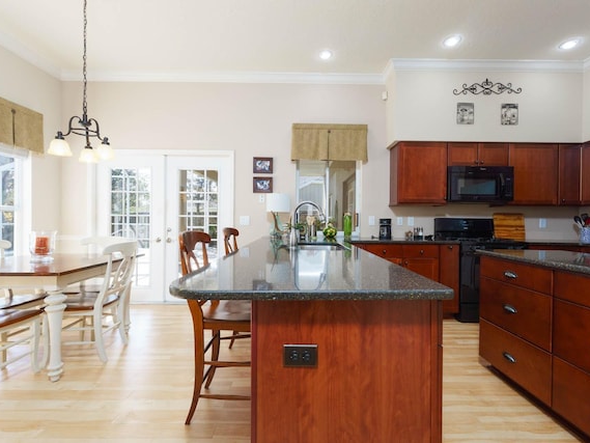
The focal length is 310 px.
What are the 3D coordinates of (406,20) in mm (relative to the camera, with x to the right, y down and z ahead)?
(1027, -1839, 2802)

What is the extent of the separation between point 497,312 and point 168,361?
2.39m

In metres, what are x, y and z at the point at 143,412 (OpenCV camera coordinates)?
(-0.85, 1.07, 1.76)

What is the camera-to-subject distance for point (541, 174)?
11.5 ft

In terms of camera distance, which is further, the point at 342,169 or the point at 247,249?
the point at 342,169

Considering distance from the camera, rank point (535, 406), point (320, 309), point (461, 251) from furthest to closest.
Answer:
point (461, 251), point (535, 406), point (320, 309)

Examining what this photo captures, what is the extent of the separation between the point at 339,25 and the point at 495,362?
3076 mm

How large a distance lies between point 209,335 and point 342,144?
2.66 metres

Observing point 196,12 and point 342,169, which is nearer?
point 196,12

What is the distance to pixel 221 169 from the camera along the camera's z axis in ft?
13.2

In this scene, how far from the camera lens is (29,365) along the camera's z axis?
2329mm

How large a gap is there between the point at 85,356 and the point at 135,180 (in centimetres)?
226

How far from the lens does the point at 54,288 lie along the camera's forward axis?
2000mm

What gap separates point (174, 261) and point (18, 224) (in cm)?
167

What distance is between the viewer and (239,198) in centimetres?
397

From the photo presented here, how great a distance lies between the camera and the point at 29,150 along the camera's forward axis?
11.4 feet

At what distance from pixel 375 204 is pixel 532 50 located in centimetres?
233

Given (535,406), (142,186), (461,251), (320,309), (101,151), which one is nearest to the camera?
(320,309)

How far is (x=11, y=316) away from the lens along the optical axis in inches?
78.9

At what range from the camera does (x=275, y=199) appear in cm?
368

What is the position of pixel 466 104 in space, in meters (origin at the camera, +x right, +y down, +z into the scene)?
(1.99, -1.36, 3.53)

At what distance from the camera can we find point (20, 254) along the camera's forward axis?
3.48 meters

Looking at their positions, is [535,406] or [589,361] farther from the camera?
[535,406]
